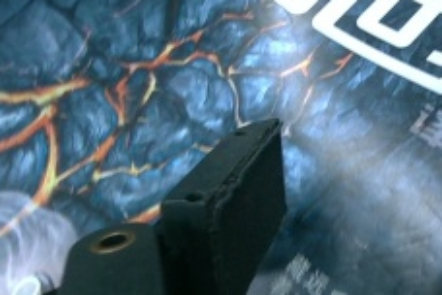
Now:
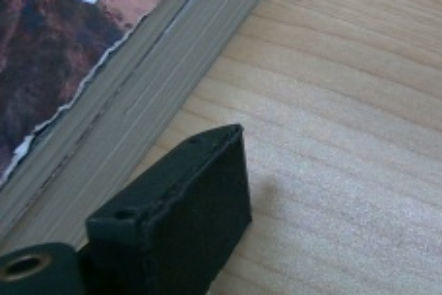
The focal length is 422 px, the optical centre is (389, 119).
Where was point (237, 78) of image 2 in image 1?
out of view
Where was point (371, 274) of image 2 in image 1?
out of view
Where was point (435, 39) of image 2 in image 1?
out of view
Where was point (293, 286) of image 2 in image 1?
out of view
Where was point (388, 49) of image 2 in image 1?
out of view
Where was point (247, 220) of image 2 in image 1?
on the gripper
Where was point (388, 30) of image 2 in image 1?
out of view
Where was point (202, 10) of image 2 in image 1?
out of view
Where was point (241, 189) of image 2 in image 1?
on the gripper
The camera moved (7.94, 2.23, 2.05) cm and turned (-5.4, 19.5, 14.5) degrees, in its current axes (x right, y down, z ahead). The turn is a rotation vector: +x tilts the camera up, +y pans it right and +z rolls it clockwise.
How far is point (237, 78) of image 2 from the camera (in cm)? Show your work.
Match in image 1: out of view, so can't triangulate
Depth by eye ≈ 11.9 cm
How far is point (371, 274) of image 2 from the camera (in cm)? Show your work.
Match in image 1: out of view, so can't triangulate
Depth by eye ≈ 9.5 cm
